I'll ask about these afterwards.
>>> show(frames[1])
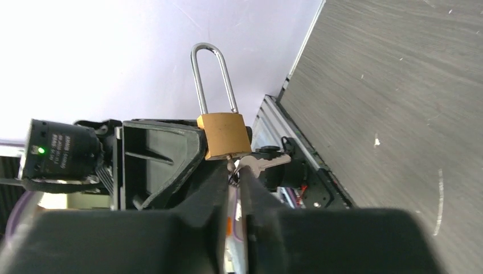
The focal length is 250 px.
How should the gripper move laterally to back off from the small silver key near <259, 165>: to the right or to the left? left
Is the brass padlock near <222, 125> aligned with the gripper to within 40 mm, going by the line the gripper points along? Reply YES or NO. YES
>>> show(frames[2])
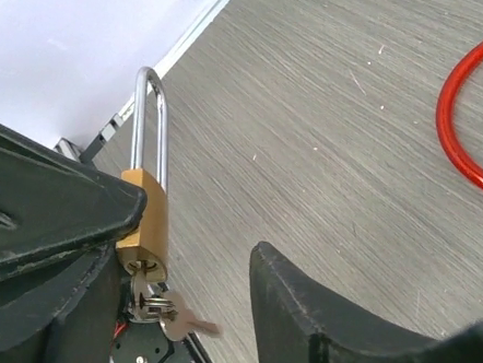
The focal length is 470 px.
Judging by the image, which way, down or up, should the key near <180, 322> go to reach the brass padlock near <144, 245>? up
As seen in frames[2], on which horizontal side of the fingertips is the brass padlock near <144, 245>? left
